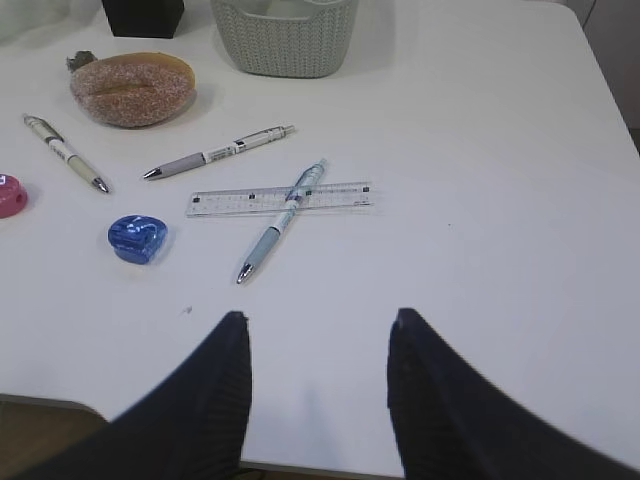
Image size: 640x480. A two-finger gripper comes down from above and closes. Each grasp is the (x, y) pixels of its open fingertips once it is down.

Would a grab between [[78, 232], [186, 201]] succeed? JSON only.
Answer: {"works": false, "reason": "slips"}

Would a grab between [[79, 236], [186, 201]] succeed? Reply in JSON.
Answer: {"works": false, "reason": "slips"}

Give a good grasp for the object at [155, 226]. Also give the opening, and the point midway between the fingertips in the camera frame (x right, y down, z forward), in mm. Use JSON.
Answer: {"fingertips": [[100, 258], [180, 224]], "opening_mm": 66, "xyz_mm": [-145, 16, 398]}

